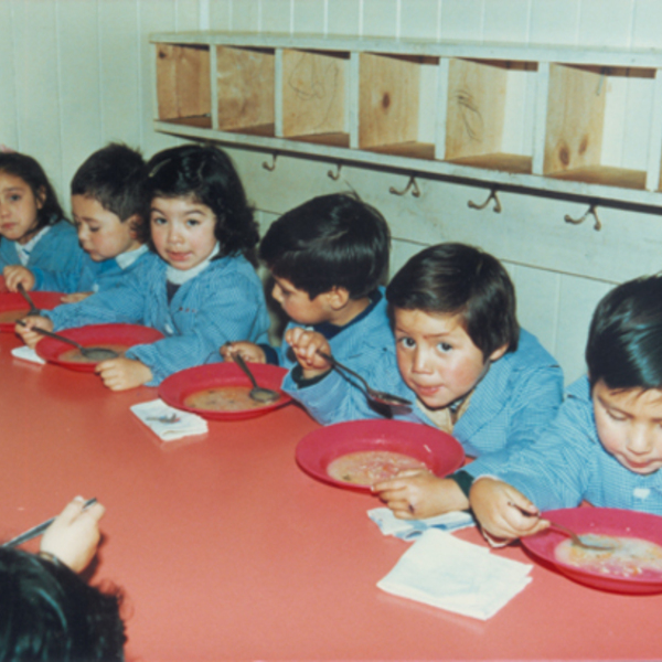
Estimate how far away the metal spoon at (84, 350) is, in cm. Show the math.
Edges: (31, 329), (118, 356)
Actual size across the line of sight ~ 22.2 cm
Apparent size = sqrt((118 - 31)**2 + (356 - 329)**2) = 91 px
Focal length ~ 840 px
Distance = focal length * actual size / apparent size = 840 * 22.2 / 91 = 204.9 cm
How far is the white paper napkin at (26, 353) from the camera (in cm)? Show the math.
Edges: (11, 350), (45, 361)
Actual size across the line of sight ~ 8.8 cm
Apparent size = sqrt((45 - 11)**2 + (361 - 350)**2) = 36 px
Distance = focal length * actual size / apparent size = 840 * 8.8 / 36 = 205.3 cm
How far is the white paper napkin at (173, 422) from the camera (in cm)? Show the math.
Edges: (132, 405), (200, 434)
Actual size across the line of sight ~ 14.8 cm
Apparent size = sqrt((200 - 132)**2 + (434 - 405)**2) = 74 px
Distance = focal length * actual size / apparent size = 840 * 14.8 / 74 = 168.0 cm
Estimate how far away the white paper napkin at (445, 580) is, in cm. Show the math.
Edges: (377, 586), (532, 567)
Actual size across the line of sight ~ 21.0 cm
Apparent size = sqrt((532 - 377)**2 + (586 - 567)**2) = 156 px
Distance = focal length * actual size / apparent size = 840 * 21.0 / 156 = 113.1 cm
